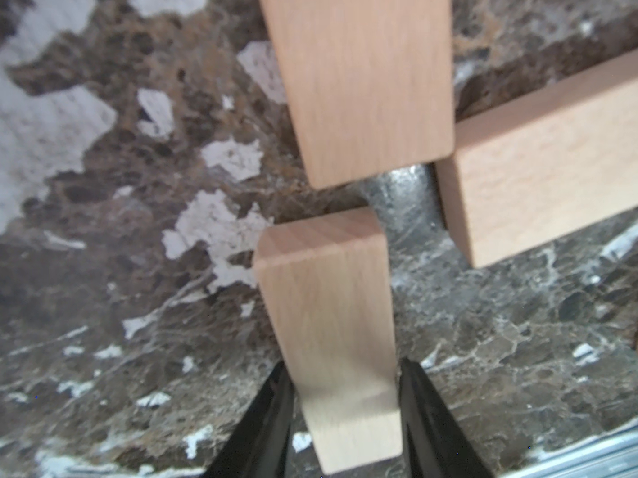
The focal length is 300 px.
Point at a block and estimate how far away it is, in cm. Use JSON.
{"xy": [321, 261], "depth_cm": 6.5}
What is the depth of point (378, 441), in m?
0.10
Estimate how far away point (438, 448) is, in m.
0.06
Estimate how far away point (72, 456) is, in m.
0.10
